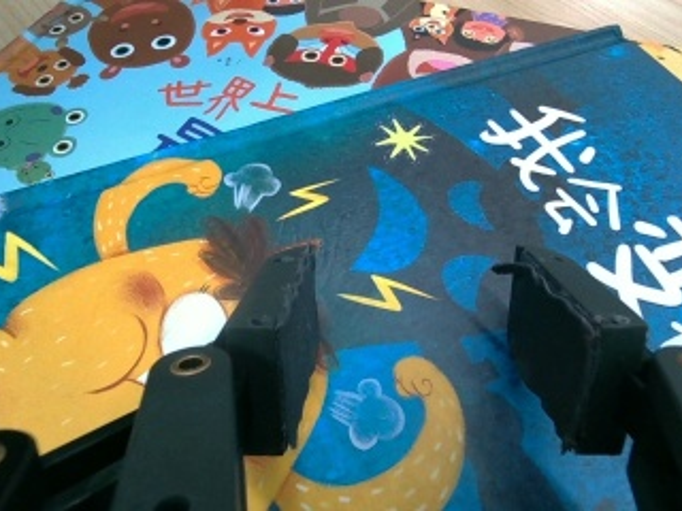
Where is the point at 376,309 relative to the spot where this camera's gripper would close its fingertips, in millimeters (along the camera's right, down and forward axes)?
(-9, 7, 1)

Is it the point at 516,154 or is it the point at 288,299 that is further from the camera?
the point at 516,154

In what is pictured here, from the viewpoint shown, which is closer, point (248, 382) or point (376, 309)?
point (248, 382)

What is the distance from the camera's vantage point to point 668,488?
0.057 m

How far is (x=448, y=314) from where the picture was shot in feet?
0.362

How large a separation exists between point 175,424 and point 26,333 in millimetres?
83

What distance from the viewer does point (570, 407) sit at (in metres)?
0.069

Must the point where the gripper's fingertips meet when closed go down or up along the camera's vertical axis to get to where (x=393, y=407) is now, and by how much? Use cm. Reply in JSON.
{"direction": "down", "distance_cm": 2.7}

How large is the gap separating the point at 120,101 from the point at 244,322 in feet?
0.448

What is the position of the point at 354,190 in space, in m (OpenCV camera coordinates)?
(0.004, -0.018, 0.132)

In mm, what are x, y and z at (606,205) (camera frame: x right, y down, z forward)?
(74, -14, 124)

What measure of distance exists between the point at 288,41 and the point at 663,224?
5.82 inches

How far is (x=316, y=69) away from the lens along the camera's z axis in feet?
0.574

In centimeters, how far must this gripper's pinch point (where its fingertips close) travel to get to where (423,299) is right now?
0.5

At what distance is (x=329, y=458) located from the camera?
95mm

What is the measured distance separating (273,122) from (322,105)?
0.017m

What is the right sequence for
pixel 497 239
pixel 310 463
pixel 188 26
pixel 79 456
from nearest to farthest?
pixel 79 456 → pixel 310 463 → pixel 497 239 → pixel 188 26

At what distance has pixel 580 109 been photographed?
0.144 m

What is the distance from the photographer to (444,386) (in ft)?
0.332

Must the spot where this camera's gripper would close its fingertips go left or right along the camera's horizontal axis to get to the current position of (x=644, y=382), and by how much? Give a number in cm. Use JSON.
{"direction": "right", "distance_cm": 2.6}

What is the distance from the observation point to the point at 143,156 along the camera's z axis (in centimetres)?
14.7

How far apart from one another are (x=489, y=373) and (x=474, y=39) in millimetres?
138

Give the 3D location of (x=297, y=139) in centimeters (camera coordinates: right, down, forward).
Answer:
(-1.3, -3.6, 14.5)

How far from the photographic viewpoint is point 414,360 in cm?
10.5

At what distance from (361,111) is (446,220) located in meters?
0.050

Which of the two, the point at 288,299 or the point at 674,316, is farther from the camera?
the point at 674,316

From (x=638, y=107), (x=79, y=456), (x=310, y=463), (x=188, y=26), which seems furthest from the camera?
(x=188, y=26)
